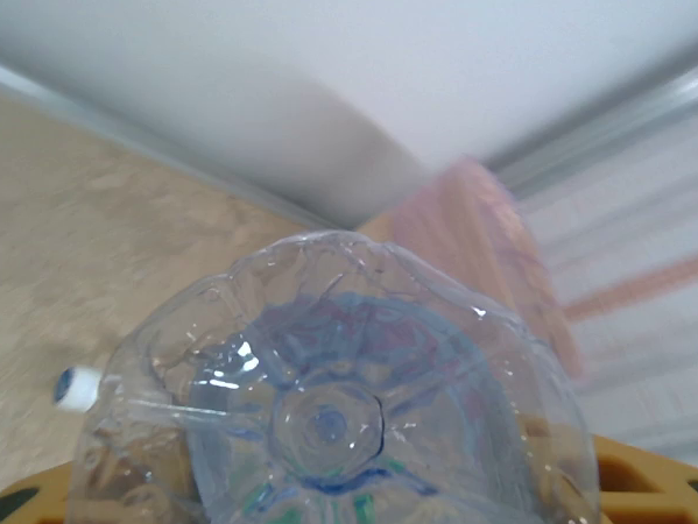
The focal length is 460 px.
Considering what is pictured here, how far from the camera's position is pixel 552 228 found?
0.769 m

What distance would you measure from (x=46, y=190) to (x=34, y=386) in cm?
18.0

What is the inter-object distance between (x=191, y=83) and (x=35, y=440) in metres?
0.436

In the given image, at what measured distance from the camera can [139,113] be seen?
59.9cm

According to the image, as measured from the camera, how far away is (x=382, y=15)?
54.7 cm

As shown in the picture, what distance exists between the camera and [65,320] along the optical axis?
37.9 cm

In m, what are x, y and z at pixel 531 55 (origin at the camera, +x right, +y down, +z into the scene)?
(0.263, -0.297, 0.648)

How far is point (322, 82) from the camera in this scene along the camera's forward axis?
619mm

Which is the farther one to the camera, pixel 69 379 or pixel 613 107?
pixel 613 107

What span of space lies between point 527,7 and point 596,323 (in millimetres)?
465

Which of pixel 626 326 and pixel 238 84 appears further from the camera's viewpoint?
pixel 626 326

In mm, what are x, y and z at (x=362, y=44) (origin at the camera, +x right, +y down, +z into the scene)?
(18, -277, 579)

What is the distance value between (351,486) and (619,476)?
1.70 inches

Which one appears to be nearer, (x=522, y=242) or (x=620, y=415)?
(x=522, y=242)

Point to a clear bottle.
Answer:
(333, 420)

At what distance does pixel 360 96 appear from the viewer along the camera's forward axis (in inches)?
25.75

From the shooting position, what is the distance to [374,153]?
2.544 ft

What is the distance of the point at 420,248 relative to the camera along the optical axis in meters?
0.425
